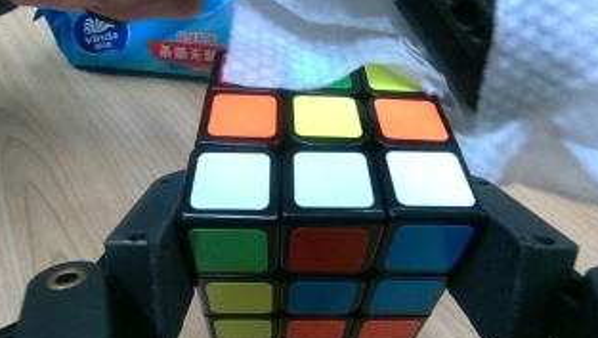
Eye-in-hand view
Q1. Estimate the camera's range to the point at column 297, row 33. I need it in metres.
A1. 0.103m

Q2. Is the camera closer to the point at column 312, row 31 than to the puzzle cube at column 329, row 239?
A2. no

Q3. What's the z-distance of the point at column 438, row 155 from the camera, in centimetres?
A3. 8.4cm

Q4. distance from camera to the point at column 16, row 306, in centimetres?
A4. 16.0cm

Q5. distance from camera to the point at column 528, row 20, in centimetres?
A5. 8.9cm

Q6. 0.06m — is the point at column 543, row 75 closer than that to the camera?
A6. no

